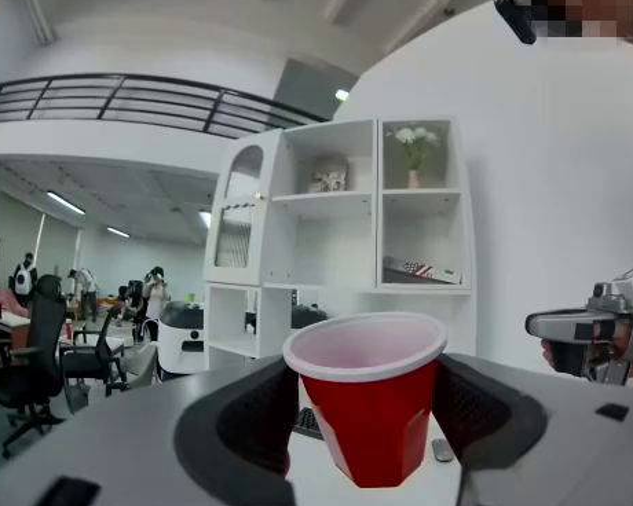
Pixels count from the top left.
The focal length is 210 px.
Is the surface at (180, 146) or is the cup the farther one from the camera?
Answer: Depth comparison of the surface at (180, 146) and the cup: the farther is the surface at (180, 146).
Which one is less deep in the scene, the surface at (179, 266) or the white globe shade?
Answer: I can't tell, because I don't see any white globe shade.
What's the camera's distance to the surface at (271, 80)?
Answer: The surface at (271, 80) appears at a camera distance of 2.76 m.
